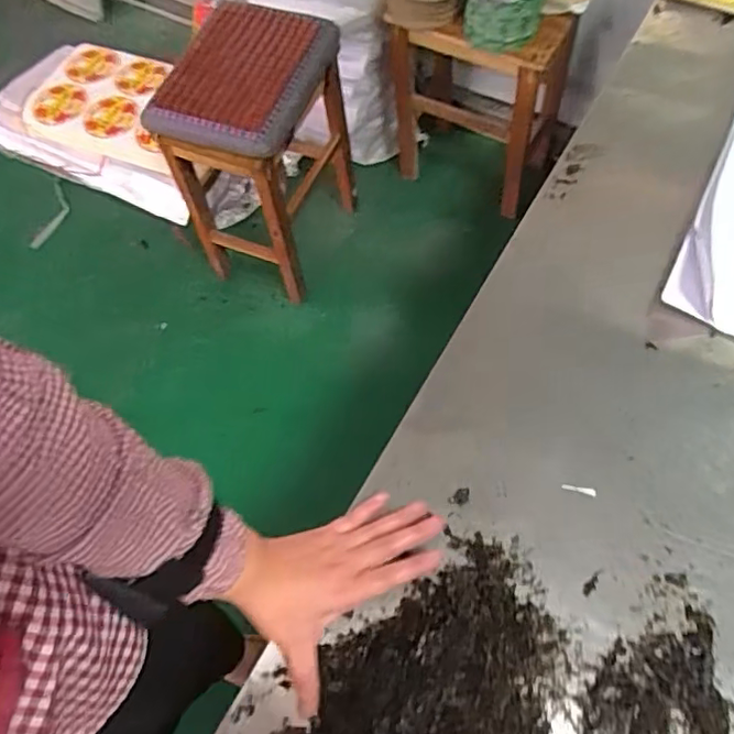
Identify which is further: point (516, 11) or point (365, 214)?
point (365, 214)

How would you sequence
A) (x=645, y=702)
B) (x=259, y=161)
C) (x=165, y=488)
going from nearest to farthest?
(x=165, y=488), (x=645, y=702), (x=259, y=161)

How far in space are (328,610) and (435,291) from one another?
1070 mm

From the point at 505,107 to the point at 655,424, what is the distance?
1.28 metres

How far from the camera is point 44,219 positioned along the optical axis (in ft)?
5.53

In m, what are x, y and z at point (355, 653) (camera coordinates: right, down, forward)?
(-0.009, 0.237, 0.521)

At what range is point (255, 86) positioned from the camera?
115.1cm

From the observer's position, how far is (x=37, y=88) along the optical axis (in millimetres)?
1662

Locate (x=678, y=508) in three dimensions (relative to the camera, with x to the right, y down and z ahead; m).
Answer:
(0.286, 0.130, 0.566)

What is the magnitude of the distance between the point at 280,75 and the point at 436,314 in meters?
0.58

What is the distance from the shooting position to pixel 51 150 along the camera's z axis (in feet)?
5.29

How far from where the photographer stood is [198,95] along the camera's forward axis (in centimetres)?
115.9

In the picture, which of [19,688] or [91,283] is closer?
[19,688]

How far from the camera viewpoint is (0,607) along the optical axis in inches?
18.56

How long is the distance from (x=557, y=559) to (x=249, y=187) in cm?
125.2

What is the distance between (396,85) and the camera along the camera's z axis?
146.7 cm

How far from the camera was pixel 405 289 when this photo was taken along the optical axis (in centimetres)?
153.0

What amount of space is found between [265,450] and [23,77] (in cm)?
119.5

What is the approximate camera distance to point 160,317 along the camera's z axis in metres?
1.51

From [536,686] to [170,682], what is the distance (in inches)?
18.94

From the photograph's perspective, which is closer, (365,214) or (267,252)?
(267,252)

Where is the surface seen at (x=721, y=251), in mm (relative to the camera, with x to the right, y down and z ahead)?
(385, -126, 677)

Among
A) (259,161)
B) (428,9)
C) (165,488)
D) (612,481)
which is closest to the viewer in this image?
(165,488)
